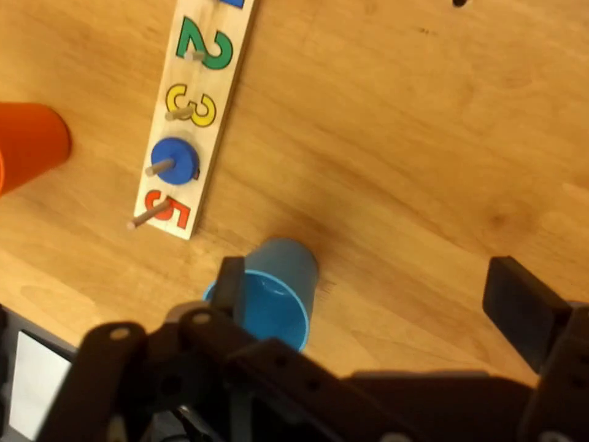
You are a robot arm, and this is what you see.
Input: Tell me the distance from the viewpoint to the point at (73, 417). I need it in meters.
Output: 0.080
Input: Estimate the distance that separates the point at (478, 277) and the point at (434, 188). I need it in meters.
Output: 0.078
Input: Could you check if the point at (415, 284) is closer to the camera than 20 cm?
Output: no
